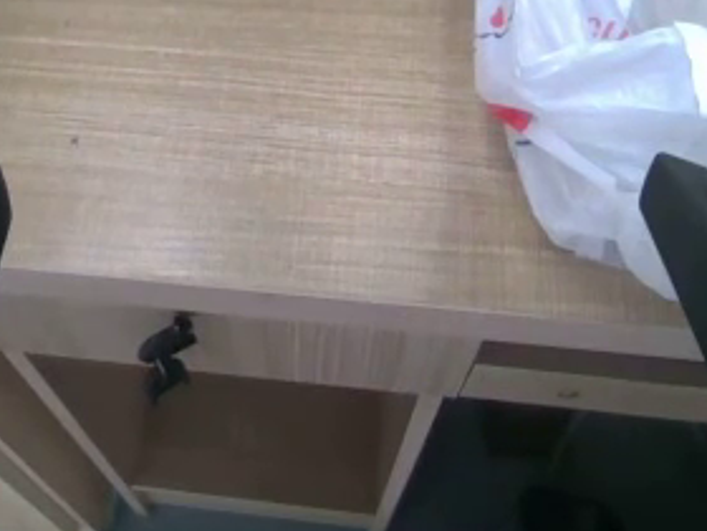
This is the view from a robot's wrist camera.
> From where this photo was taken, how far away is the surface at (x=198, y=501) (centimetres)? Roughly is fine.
86 centimetres
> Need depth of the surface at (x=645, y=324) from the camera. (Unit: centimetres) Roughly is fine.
33 centimetres
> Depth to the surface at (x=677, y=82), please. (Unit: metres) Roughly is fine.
0.23 metres
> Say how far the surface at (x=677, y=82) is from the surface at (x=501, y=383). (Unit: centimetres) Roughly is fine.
23 centimetres
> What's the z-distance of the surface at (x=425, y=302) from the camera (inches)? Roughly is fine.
13 inches
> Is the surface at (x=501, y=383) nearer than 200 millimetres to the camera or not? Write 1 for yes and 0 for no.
0
